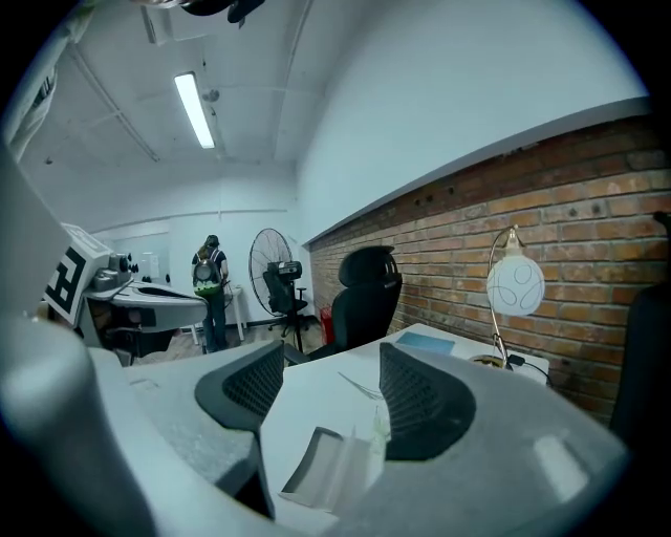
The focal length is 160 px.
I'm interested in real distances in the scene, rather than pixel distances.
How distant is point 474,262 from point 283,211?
2.995 meters

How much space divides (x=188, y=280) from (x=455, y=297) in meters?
3.635

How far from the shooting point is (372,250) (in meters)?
0.634

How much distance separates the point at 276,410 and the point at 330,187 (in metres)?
1.589

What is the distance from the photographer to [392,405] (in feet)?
0.237

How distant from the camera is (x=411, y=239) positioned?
2.705 ft

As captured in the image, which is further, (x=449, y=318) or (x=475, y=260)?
(x=449, y=318)

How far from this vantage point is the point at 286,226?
2.922 m

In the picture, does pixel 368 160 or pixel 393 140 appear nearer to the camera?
pixel 393 140

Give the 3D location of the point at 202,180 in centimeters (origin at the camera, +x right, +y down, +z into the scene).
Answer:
(-246.2, -164.3, 233.2)

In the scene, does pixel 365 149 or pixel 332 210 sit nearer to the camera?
pixel 365 149

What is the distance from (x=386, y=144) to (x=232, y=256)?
9.425 feet

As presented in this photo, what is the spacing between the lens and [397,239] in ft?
3.029

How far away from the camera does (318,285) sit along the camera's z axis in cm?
258.6

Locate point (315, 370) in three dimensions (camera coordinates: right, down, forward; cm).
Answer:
(-5.9, 35.9, 49.3)

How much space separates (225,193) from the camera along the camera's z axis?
2.515 meters

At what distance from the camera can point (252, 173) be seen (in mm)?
2650
